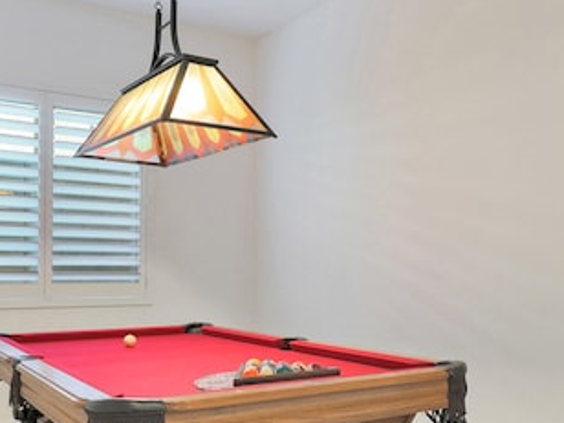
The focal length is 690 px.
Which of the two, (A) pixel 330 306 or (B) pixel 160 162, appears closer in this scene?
(B) pixel 160 162

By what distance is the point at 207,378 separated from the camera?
7.01 ft

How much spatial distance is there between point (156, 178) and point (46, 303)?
1.20 m

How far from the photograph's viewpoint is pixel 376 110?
4459mm

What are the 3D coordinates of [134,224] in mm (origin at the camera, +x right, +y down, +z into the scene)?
(-1067, 100, 5124)

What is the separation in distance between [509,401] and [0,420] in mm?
3194

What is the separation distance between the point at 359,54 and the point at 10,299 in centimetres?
279

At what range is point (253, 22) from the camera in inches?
213

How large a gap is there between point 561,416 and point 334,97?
2599 mm

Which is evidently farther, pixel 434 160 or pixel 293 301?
pixel 293 301

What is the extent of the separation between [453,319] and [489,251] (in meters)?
0.46

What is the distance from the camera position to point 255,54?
5.80 meters

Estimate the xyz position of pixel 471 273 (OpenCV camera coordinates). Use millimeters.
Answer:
(1027, 338, 3696)

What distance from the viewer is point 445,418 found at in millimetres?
2182

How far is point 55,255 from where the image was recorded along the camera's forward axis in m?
4.79

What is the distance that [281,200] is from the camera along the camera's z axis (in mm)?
5394

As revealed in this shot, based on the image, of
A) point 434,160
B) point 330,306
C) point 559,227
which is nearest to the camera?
point 559,227

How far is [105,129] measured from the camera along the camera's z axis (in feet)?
9.10

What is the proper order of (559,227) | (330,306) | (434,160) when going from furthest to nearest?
(330,306) > (434,160) > (559,227)

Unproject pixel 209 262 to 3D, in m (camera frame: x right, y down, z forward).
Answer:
(-0.56, 0.41, 5.44)

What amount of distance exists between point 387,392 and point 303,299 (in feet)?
9.97

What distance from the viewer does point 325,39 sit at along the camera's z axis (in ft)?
16.4

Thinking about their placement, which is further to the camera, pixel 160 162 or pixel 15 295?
pixel 15 295
